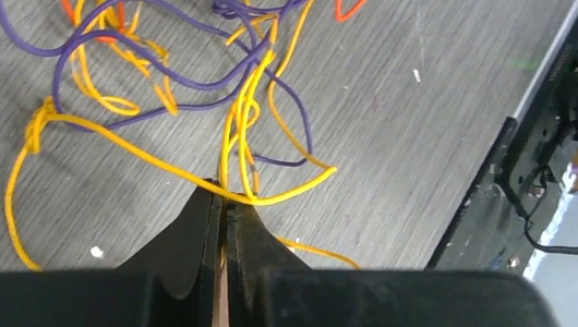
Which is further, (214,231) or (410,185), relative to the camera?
(410,185)

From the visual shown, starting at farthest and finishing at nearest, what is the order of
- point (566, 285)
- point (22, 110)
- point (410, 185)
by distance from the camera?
point (566, 285)
point (410, 185)
point (22, 110)

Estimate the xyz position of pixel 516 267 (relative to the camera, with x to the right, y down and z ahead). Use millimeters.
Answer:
(167, 77, 373)

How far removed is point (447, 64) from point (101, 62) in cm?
20.0

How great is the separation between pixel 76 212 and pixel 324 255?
0.423ft

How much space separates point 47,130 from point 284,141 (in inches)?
3.97

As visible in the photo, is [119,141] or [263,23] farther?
[263,23]

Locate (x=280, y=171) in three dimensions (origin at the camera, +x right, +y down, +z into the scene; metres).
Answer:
(-0.004, 0.003, 0.214)

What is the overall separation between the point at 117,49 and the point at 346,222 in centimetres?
14.7

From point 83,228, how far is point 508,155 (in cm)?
28.5

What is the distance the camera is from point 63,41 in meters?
0.14

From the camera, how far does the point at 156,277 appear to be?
39mm

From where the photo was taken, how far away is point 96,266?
0.17 meters

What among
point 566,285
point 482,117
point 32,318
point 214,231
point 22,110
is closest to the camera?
point 32,318

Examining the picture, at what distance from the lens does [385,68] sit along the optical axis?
0.24 meters

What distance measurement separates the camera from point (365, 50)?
0.23 metres

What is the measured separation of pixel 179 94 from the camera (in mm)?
173

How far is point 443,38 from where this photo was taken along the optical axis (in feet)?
0.89

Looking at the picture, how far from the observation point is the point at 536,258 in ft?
1.32

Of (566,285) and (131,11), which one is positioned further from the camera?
(566,285)

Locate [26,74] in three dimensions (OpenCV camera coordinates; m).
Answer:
(-0.082, -0.028, 0.138)

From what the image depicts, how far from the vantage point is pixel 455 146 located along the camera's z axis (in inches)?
11.79

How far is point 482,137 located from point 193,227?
26.0cm
